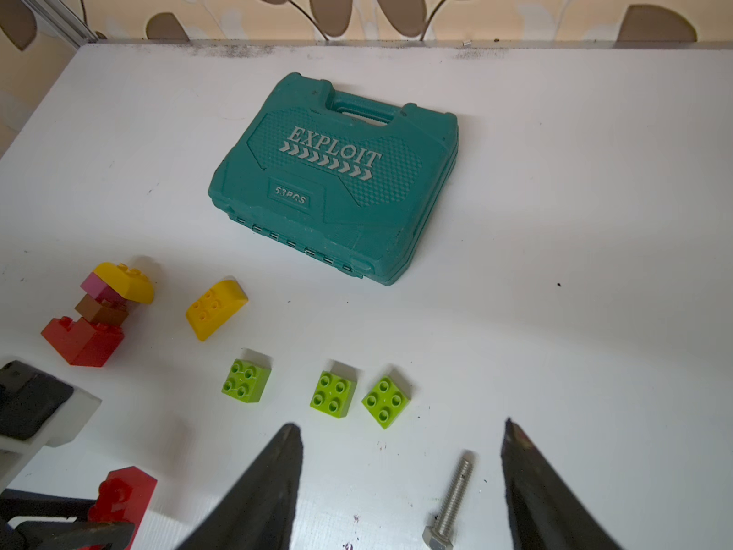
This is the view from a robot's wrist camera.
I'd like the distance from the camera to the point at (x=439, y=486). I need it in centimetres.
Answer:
27 cm
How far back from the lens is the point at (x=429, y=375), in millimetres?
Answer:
298 mm
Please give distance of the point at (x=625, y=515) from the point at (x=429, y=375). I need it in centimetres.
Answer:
18 cm
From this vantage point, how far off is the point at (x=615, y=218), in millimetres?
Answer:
301 mm
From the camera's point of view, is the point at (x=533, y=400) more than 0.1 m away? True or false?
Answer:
true
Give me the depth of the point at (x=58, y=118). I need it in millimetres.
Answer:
577 mm
